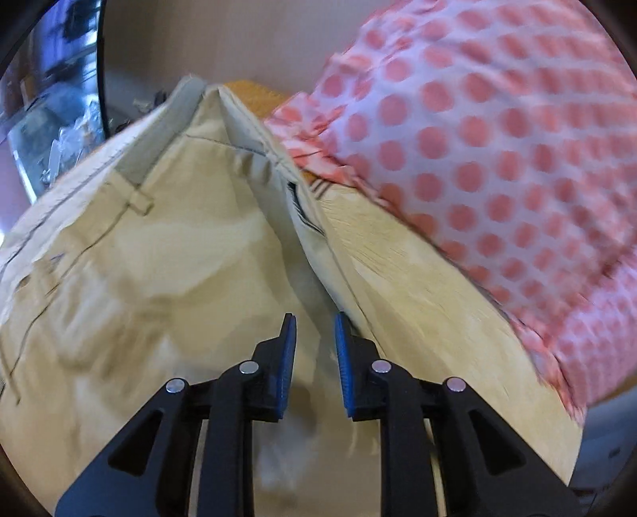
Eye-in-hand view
(1) Calculate the distance from the beige pants at pixel (167, 255) to point (351, 78). [mm] Just the number. Answer "NOT_FOUND" if you can't see it.
Solution: 244
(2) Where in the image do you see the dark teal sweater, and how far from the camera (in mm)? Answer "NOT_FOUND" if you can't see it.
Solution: NOT_FOUND
(3) Any yellow bedspread in view?
Solution: yep
(4) Range to the dotted pink pillow at pixel (498, 131)? [mm] Just the number. Answer "NOT_FOUND" if you can't see it.
Solution: 150
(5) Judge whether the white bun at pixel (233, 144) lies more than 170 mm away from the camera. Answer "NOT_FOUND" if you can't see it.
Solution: NOT_FOUND
